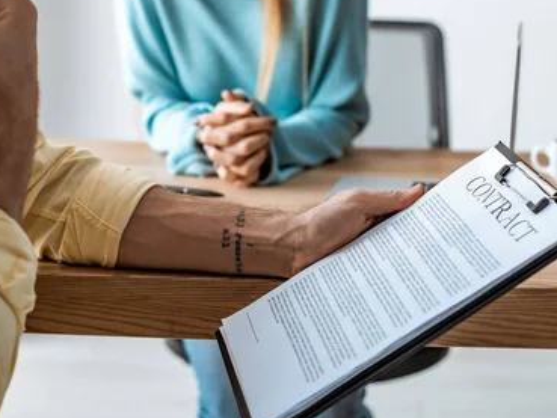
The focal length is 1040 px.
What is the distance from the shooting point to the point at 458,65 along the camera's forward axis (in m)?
3.26

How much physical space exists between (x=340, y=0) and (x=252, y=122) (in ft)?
1.19

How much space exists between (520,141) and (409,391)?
3.64 ft

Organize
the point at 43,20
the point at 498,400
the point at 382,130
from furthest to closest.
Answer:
1. the point at 43,20
2. the point at 498,400
3. the point at 382,130

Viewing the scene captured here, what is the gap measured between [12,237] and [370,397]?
71.4 inches

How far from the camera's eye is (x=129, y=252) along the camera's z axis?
3.33 ft

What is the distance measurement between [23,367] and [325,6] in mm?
1372

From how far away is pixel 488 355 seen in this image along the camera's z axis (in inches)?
109

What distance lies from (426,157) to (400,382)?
44.0 inches

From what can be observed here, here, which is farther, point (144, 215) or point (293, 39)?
point (293, 39)

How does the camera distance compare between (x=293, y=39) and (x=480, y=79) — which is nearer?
(x=293, y=39)

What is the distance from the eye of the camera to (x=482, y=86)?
3.28 m

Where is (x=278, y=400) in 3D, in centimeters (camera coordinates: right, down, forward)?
(0, 15, 82)

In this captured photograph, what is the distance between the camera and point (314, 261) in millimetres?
976

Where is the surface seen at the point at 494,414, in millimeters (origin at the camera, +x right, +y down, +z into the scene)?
(493, 470, 2425)

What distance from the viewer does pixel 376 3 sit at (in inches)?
127

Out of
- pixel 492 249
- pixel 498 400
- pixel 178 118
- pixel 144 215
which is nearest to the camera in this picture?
pixel 492 249

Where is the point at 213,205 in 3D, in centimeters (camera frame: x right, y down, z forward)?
(-7, 0, 107)

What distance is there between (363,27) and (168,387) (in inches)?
46.5

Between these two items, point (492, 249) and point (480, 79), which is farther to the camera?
point (480, 79)

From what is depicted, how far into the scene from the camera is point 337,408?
158 cm

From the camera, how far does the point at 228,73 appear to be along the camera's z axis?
1.76 metres

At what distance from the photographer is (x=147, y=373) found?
8.51 feet
